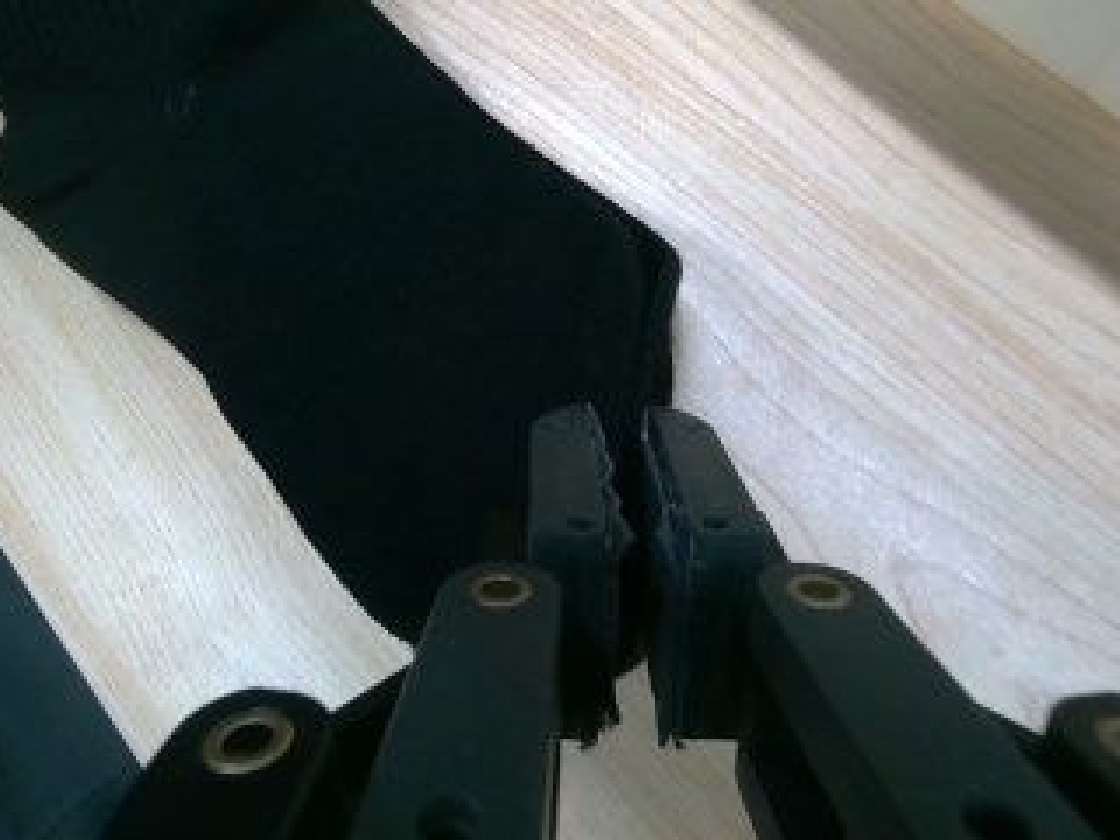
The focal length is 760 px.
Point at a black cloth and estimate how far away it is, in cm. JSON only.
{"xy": [407, 292], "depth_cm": 14.8}
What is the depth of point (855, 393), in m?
0.138
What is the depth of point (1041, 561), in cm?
12.8
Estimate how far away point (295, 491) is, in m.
0.150
